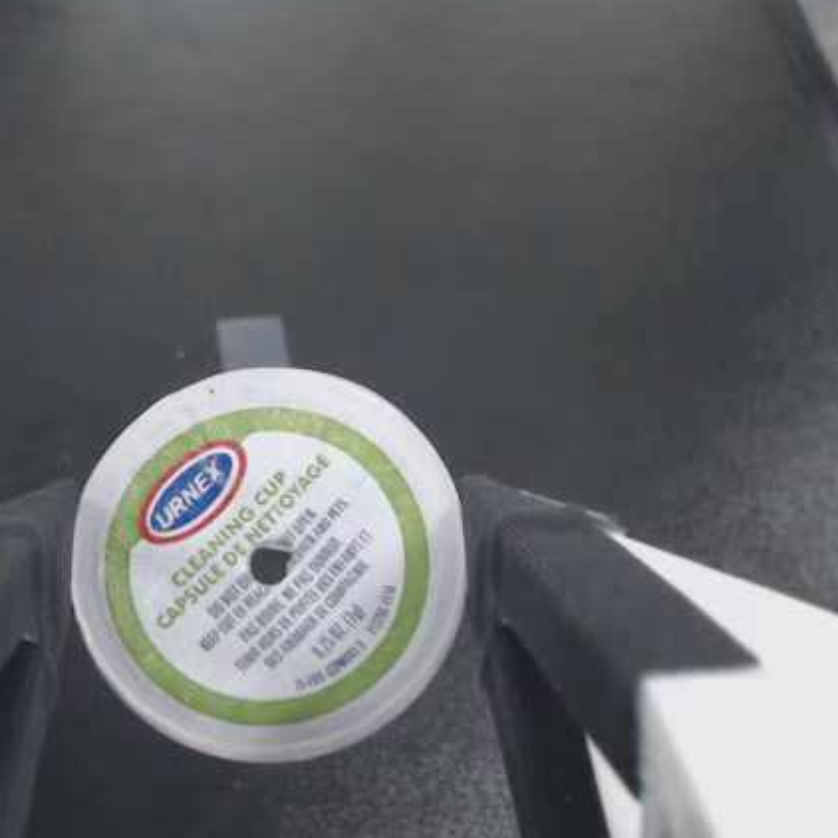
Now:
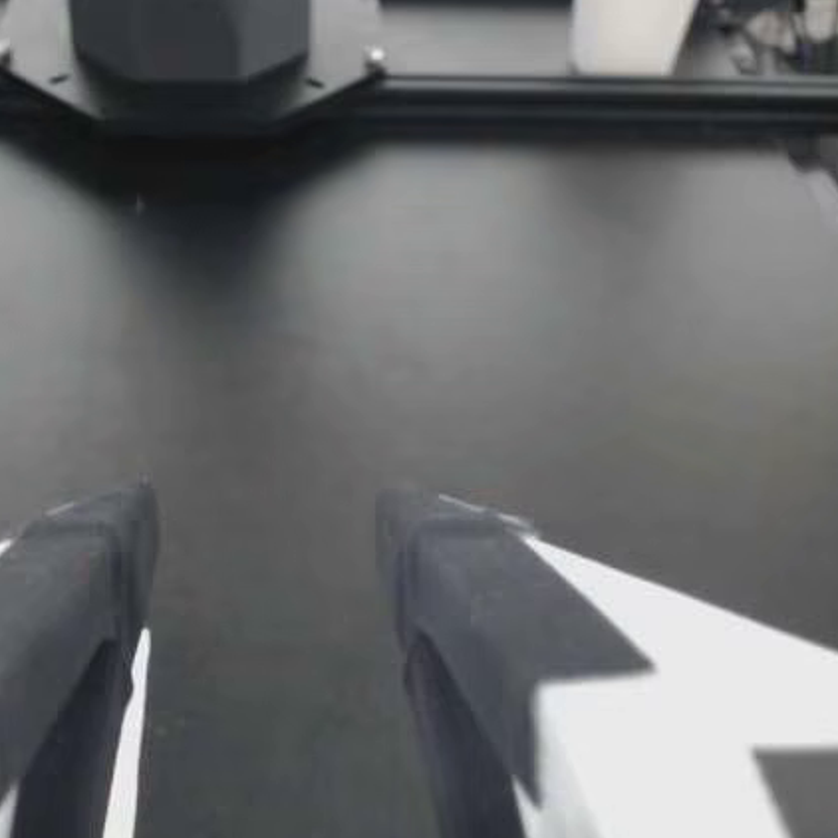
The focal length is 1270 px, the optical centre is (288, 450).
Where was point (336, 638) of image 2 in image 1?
[106, 396]
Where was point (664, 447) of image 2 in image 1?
[480, 127]
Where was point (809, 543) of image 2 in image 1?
[641, 236]
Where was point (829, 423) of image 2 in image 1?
[665, 86]
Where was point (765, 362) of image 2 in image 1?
[595, 11]
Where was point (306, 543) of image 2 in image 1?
[64, 277]
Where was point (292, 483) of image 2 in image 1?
[43, 200]
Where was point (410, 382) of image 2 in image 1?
[180, 57]
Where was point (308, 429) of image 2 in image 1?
[59, 128]
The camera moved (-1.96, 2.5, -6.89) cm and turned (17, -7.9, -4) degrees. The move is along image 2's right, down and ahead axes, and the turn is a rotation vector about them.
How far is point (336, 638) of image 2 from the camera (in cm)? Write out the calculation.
Match in image 1: (106, 396)
Lens distortion: small
Corrected for the turn = (106, 396) rotated by (-17, 7.9, 4) degrees = (271, 772)
Shift in y = 772 - 638 = 134 px
Pixels from centre = 772 - 450 = 322 px
Depth = (focal length × move down - pixels from centre × move ahead) / shift = (1270 × 2.5 - 322 × (-6.89)) / 134 = (3175 - (-2218.58)) / 134 = 5393.58 / 134 = 40.3 cm
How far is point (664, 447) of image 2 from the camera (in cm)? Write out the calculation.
Match in image 1: (480, 127)
Lens distortion: small
Corrected for the turn = (480, 127) rotated by (-17, 7.9, 4) degrees = (666, 527)
Shift in y = 527 - 447 = 80 px
Pixels from centre = 527 - 450 = 77 px
Depth = (focal length × move down - pixels from centre × move ahead) / shift = (1270 × 2.5 - 77 × (-6.89)) / 80 = (3175 - (-530.53)) / 80 = 3705.53 / 80 = 46.3 cm
